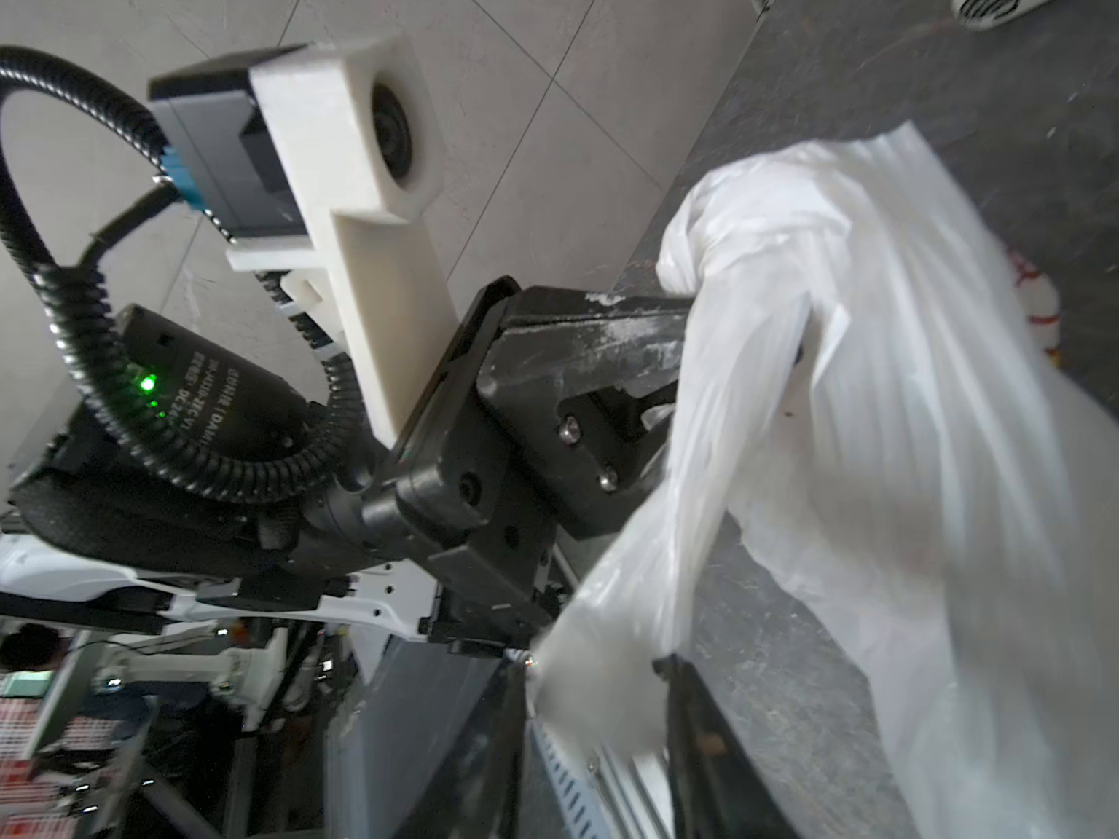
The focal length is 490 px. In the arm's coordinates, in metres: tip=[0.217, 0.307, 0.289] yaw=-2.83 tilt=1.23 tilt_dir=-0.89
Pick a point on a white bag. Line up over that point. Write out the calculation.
White bag: at (866, 266)
Spot straight below the gripper: (985, 740)
Gap right in the picture ≈ 0.068 m (measured parallel to the ground, though from here the point appears left of the landing spot)
Gap up in the picture ≈ 0.046 m
Picture right, in the arm's axes = (cos(yaw), sin(yaw)) = (cos(-2.83), sin(-2.83)) = (-0.952, -0.307)
Picture up, in the arm's axes = (-sin(yaw), cos(yaw)) = (0.307, -0.952)
Move = gap right × picture right + gap up × picture up = 0.068 × (-0.952, -0.307) + 0.046 × (0.307, -0.952) = (-0.051, -0.065) m
New position = tip + move = (0.217, 0.307) + (-0.051, -0.065) = (0.166, 0.242) m
Distance to move = √((-0.051)² + (-0.065)²) = 0.083 m
Already lined up (within 0.02 m)? 0.083 ≥ 0.02, so no
